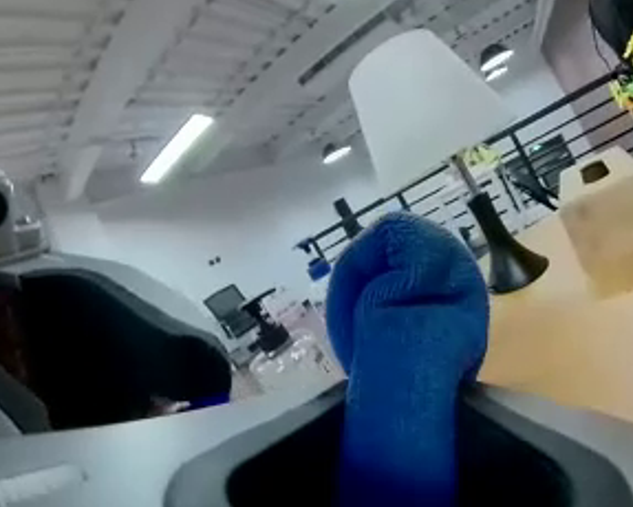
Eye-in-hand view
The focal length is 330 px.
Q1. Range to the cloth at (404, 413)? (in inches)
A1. 3 inches

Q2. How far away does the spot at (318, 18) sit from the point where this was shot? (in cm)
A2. 300 centimetres

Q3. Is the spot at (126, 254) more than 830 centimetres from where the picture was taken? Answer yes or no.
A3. No

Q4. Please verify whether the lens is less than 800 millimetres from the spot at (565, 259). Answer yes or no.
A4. Yes

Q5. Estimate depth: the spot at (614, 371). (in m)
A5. 0.17 metres

